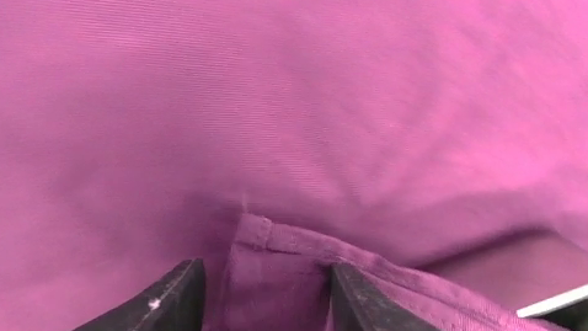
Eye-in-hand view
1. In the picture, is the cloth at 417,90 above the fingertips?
yes
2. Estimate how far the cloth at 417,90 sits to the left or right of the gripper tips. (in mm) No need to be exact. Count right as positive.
+47
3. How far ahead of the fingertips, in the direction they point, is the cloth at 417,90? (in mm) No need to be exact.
43
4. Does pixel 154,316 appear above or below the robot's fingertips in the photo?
below
